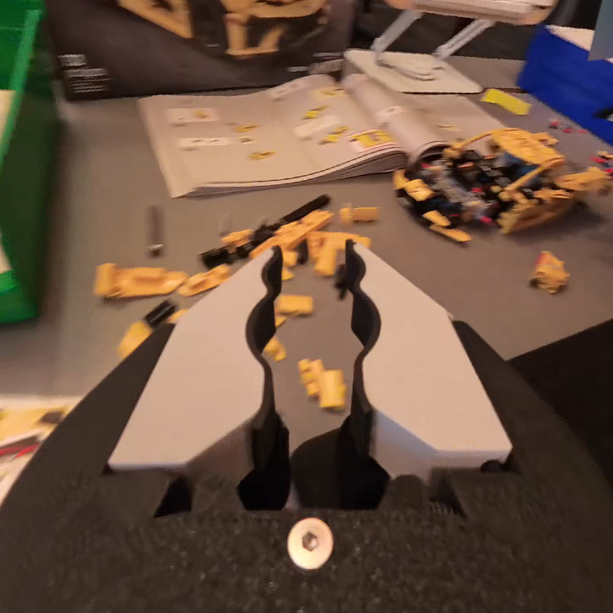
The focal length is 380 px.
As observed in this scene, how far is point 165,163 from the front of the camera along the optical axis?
36.4cm

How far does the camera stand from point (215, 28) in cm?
42.4

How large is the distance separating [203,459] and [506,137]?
450mm

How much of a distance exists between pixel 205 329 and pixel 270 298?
21 mm

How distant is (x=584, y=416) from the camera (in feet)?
0.782

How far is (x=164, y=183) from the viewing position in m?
0.349

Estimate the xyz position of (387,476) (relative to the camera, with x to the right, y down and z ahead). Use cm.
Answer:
(4.2, 8.7, 20.0)

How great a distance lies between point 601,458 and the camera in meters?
0.220

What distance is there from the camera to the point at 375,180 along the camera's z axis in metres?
0.414

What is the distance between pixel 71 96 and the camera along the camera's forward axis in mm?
400

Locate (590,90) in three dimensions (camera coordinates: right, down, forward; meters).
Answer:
(0.486, -0.370, 0.600)

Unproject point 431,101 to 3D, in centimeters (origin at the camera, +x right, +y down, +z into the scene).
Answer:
(20.4, -33.6, 58.3)

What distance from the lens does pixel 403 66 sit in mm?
638

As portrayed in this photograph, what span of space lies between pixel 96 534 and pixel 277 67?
0.569 m

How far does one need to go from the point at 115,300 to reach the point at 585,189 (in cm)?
48.1

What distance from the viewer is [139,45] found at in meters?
0.398
